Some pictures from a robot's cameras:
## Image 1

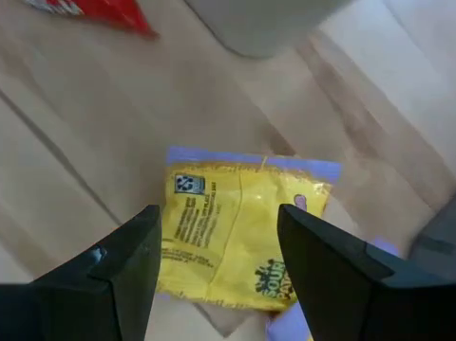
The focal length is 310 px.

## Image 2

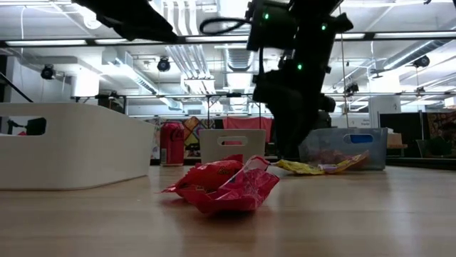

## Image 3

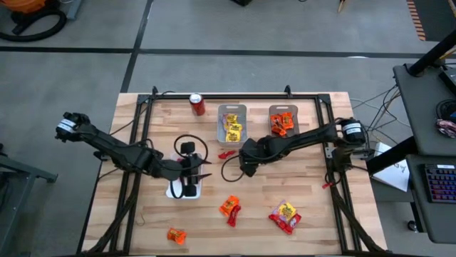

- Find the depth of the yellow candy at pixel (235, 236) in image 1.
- 13.4 cm
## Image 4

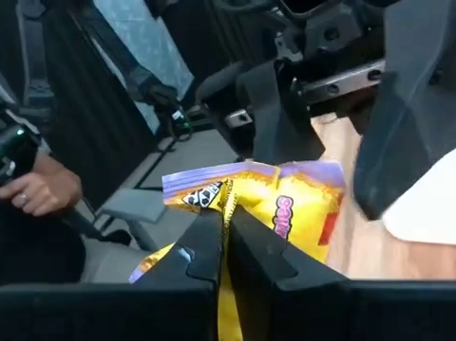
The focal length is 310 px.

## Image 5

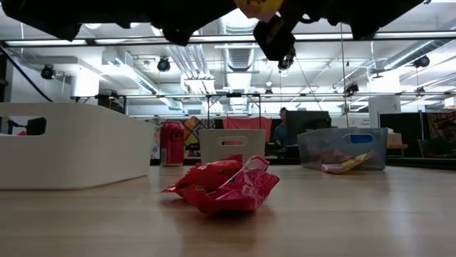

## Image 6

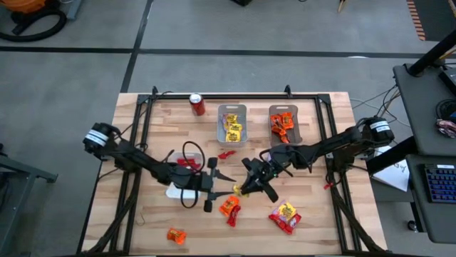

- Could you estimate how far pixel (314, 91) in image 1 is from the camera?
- 15.9 cm
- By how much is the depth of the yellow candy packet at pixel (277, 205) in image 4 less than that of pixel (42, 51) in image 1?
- 2.7 cm
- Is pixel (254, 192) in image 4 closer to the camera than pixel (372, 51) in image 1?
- yep
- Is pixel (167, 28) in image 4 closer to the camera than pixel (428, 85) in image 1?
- nope
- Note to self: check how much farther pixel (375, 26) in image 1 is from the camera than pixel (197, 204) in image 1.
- 3.9 cm
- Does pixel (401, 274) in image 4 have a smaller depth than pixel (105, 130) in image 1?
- nope
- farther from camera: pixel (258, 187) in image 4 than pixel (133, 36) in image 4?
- nope
